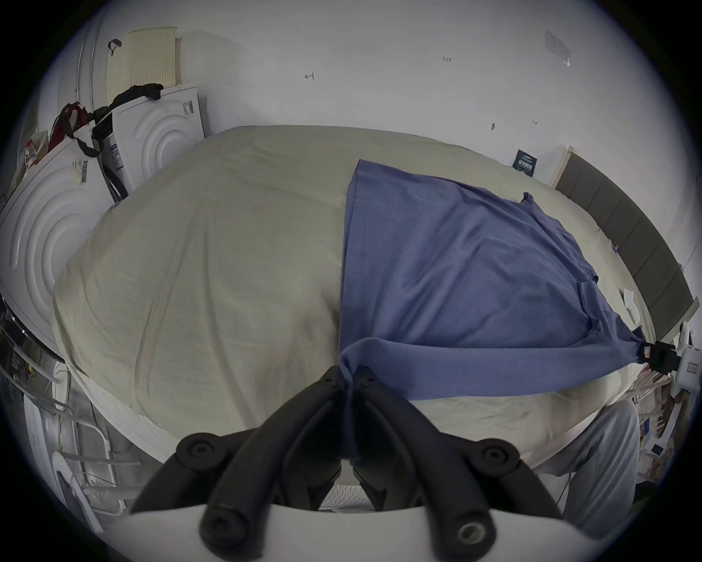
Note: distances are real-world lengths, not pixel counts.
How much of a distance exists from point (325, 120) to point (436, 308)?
1.09m

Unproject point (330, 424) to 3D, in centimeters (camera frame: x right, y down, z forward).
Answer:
(-0.9, 6.0, 7.4)

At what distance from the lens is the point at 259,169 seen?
1.252 ft

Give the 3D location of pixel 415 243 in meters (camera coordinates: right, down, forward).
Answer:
(0.082, -0.049, 0.253)

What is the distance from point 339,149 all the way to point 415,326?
513 millimetres

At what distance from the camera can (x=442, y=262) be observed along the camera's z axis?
233 mm

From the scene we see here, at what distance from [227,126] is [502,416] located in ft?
4.94

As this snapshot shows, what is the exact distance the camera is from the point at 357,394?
0.281ft

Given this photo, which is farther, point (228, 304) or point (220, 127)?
point (220, 127)

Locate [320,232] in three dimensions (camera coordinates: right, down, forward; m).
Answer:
(-0.039, -0.063, 0.256)

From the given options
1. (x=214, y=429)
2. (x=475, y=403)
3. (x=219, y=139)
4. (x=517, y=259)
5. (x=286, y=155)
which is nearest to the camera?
(x=214, y=429)

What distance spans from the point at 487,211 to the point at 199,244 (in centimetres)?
49.0

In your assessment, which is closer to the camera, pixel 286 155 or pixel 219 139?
pixel 286 155

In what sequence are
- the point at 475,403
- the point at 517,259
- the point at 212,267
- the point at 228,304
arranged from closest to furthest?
the point at 475,403
the point at 228,304
the point at 212,267
the point at 517,259

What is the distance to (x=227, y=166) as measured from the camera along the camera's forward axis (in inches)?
15.90

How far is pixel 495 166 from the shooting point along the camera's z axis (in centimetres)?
66.6

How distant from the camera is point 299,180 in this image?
346mm

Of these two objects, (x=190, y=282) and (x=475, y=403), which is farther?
(x=190, y=282)

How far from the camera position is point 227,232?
0.818 ft

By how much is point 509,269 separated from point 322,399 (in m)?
0.30

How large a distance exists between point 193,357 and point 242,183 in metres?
0.33

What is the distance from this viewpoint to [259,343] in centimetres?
16.5

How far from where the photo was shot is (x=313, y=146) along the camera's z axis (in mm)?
500
